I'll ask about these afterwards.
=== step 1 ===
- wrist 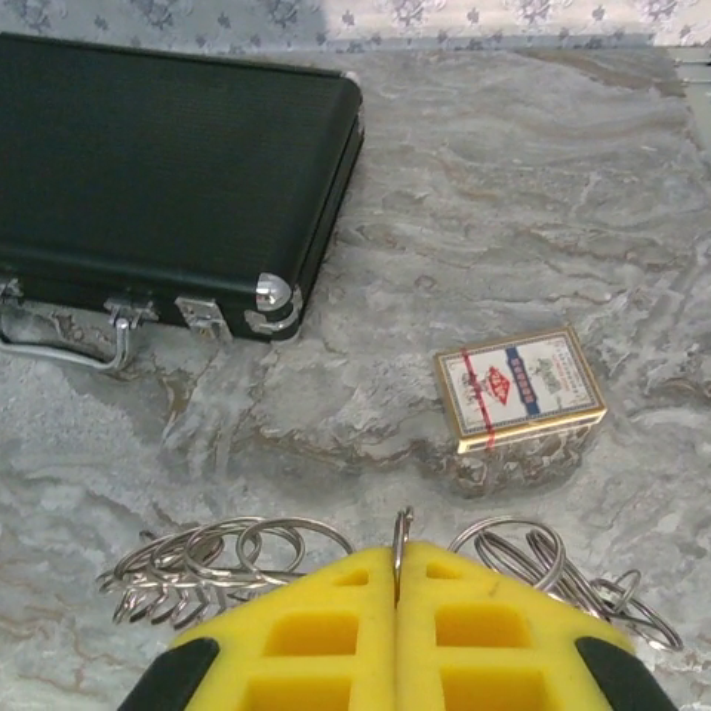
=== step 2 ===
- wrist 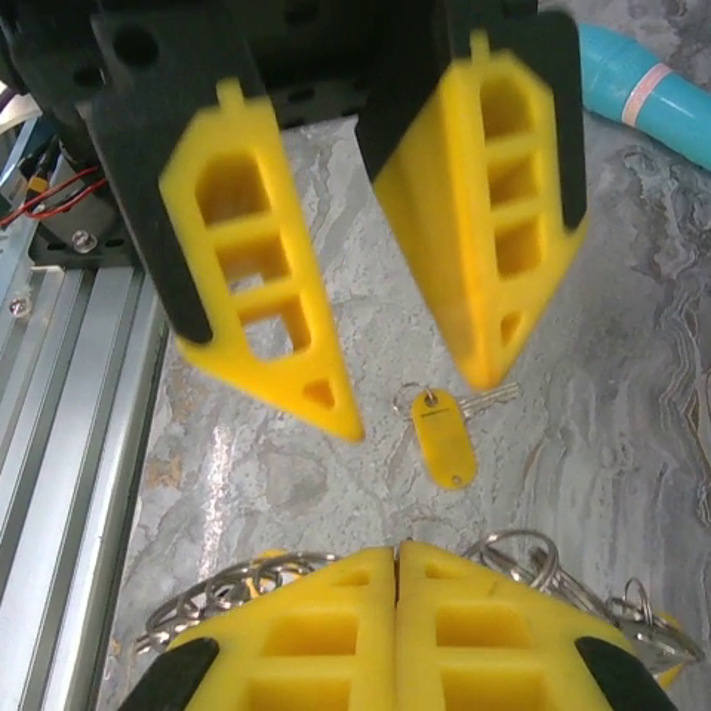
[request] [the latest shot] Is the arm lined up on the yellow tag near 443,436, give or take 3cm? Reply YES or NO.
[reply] NO
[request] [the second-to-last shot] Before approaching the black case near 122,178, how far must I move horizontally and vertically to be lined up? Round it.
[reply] 17cm left, 2cm up
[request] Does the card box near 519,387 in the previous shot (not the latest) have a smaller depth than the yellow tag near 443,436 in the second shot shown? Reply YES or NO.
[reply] NO
